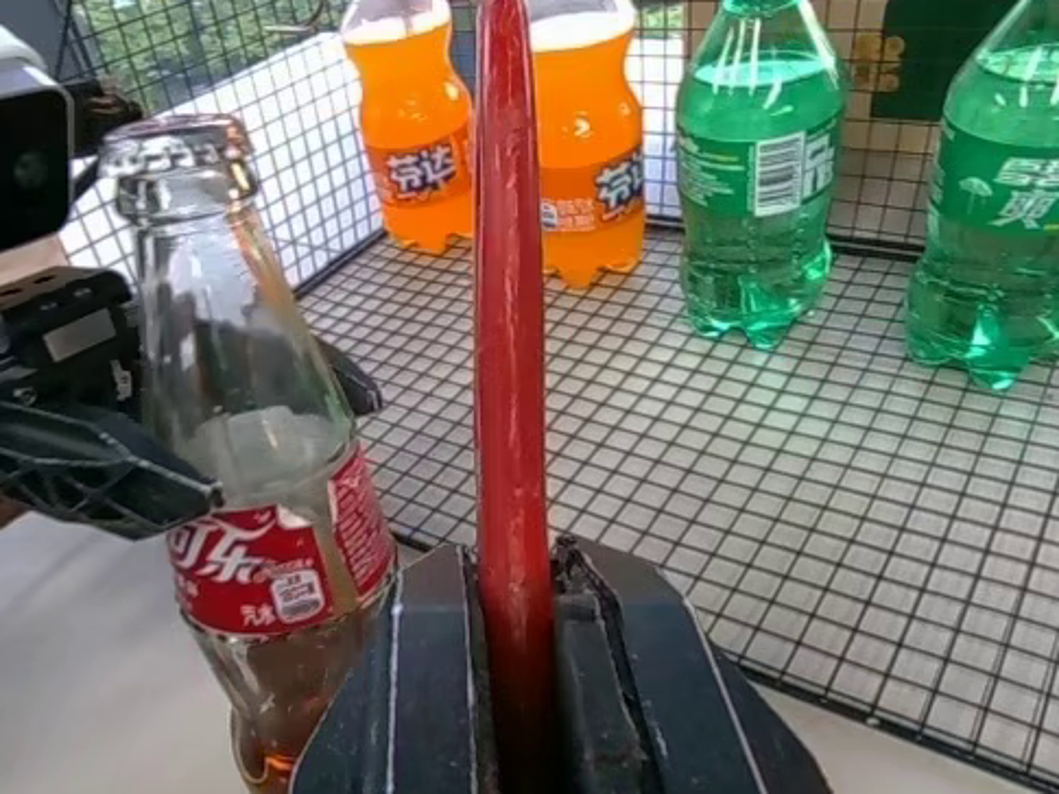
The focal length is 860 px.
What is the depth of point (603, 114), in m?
0.368
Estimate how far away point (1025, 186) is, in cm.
27.7
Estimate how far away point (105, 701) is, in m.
0.292
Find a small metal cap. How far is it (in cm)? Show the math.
Location: (177, 166)
Edges: (101, 175), (251, 158)
Span in the image = √((251 - 101)² + (175 - 158)²) = 151 px
Real span ≈ 3.0 cm
Distance from the camera = focal length · real span / span in the image = 860 · 3.0 / 151 = 17.1 cm
